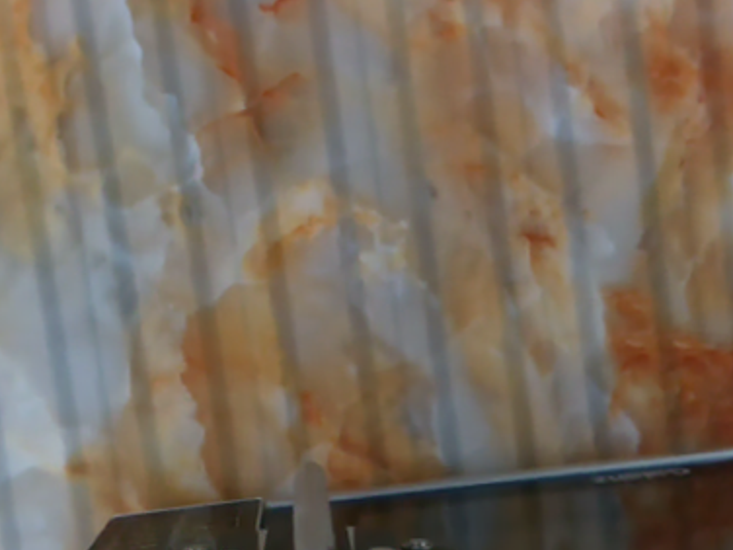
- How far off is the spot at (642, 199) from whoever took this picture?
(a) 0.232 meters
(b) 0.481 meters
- (b)
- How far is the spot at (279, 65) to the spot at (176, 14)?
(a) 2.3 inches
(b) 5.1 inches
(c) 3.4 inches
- (a)
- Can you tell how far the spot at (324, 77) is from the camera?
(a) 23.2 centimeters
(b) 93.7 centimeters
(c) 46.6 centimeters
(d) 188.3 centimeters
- (c)
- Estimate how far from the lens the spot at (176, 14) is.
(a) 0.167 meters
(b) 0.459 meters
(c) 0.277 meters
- (b)
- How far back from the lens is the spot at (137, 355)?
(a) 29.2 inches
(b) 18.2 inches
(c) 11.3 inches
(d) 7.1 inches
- (b)
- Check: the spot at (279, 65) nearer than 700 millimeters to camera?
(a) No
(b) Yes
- (b)
